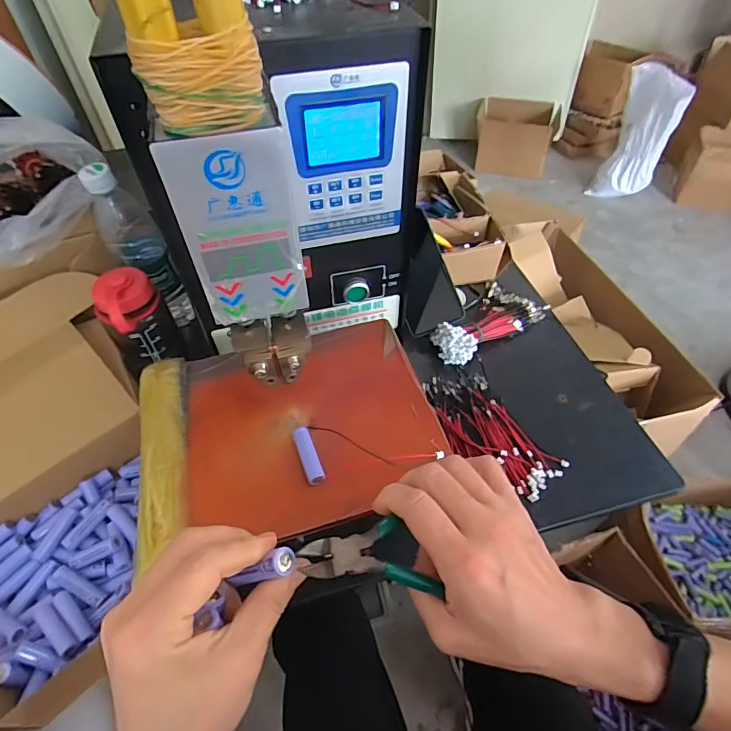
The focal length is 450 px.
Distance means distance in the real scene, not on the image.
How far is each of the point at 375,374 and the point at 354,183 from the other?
17.9 centimetres

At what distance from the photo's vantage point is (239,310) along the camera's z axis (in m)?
0.319

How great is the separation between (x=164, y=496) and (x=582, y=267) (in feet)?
4.129

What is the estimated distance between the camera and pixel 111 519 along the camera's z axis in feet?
1.421

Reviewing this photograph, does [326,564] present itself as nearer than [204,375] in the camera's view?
Yes

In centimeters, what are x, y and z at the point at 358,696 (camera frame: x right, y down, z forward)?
(-0.8, 36.4, 49.6)

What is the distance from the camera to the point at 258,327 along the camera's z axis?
350mm

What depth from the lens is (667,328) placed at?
195.6 cm

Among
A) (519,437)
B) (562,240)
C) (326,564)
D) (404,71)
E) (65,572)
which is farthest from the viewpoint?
(562,240)

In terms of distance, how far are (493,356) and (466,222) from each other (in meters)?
0.227

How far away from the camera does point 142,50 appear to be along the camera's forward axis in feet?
0.667

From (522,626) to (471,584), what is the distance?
1.33 inches

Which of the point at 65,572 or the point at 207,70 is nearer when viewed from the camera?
the point at 207,70

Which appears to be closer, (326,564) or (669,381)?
(326,564)

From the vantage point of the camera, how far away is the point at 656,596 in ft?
2.826

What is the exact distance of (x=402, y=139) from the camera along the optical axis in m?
0.387

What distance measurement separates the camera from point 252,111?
23.4 centimetres

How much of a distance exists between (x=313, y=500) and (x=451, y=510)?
0.497ft

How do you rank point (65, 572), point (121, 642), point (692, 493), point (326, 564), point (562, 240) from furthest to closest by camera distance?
point (562, 240)
point (692, 493)
point (65, 572)
point (326, 564)
point (121, 642)

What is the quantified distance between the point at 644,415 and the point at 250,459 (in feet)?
3.428

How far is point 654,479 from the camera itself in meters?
0.496

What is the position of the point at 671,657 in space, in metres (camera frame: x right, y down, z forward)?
(0.160, 0.152, 0.235)

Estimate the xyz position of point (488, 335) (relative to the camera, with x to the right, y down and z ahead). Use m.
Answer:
(0.169, -0.042, 0.624)
